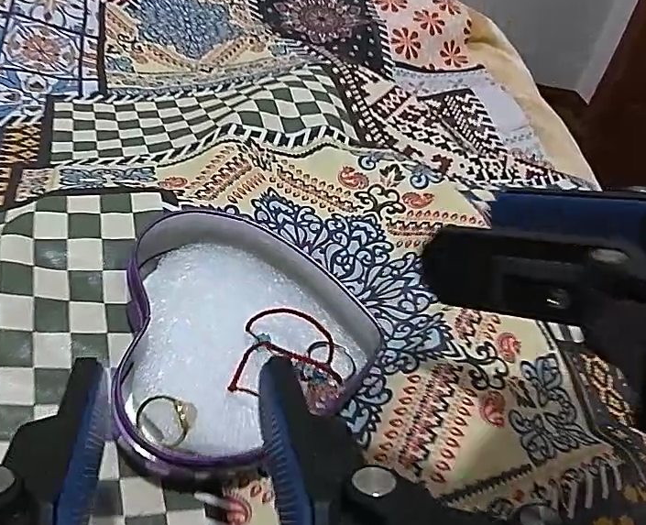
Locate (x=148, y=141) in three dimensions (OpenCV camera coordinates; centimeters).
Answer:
(-10.3, -7.3, 32.1)

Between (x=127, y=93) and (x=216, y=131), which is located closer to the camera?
(x=216, y=131)

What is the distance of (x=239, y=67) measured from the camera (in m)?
0.441

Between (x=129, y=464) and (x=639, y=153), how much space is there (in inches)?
82.85

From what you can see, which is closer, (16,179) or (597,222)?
(597,222)

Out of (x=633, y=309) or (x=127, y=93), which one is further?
(x=127, y=93)

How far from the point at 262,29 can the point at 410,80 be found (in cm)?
16.7

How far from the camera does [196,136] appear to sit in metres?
0.323

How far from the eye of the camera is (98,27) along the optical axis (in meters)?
0.427

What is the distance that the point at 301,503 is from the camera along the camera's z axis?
0.257ft

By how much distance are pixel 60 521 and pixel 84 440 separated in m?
0.020

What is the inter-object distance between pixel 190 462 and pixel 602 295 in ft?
0.430

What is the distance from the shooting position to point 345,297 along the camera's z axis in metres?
0.215

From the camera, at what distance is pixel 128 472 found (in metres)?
0.180

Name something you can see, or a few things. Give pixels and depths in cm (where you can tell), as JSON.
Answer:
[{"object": "gold ring", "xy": [166, 413]}, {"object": "red cord bracelet", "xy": [290, 343]}, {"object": "heart-shaped box", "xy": [246, 286], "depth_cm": 21.8}]

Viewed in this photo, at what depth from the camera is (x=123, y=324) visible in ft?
0.698

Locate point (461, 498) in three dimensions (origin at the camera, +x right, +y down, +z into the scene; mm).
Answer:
(51, 80, 179)

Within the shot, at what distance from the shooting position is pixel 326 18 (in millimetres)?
594
